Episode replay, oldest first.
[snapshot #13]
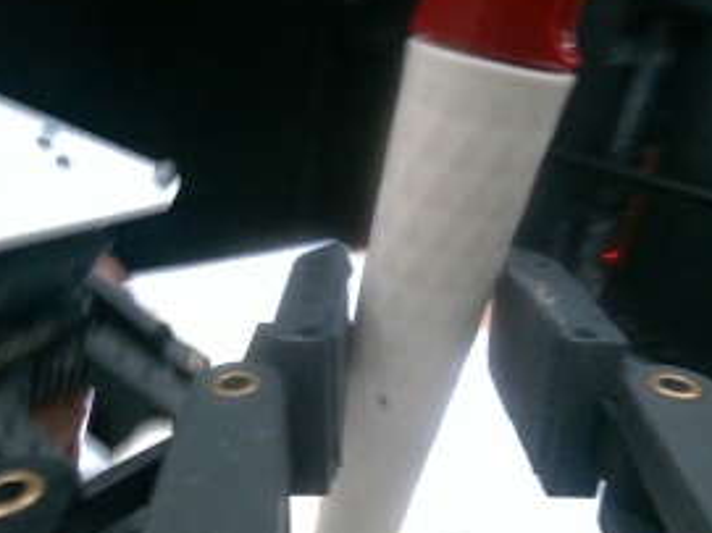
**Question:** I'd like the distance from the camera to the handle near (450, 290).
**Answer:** 9.1 cm

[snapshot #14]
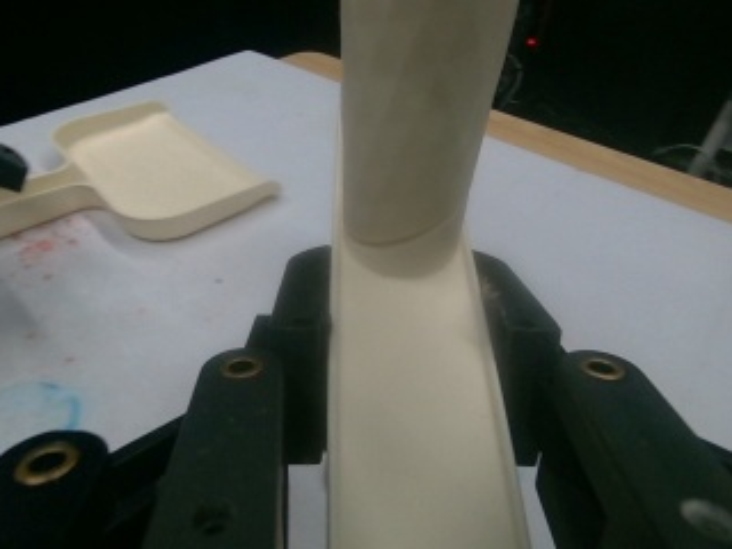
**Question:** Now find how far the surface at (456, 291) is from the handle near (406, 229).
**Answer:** 1.5 cm

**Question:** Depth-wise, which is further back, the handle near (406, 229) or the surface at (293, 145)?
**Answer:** The surface at (293, 145)

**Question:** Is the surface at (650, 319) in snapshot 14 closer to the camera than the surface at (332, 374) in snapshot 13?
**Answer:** No

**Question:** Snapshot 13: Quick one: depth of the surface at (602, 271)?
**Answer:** 195.5 cm

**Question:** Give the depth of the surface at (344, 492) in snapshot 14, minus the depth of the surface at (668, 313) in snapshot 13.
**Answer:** -169.6 cm

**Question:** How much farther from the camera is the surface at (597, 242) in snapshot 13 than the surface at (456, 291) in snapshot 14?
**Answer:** 179.2 cm

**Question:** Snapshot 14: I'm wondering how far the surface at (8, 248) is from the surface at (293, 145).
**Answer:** 21.5 cm

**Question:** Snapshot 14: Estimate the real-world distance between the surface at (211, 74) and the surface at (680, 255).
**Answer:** 45.4 cm

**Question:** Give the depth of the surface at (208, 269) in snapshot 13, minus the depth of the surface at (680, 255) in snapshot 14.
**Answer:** 27.0 cm

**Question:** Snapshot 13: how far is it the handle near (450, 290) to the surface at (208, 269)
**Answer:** 53.0 cm

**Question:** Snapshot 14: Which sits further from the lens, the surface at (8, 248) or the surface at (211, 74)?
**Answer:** The surface at (211, 74)

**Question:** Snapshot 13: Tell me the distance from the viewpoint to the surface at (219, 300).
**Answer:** 53.5 cm

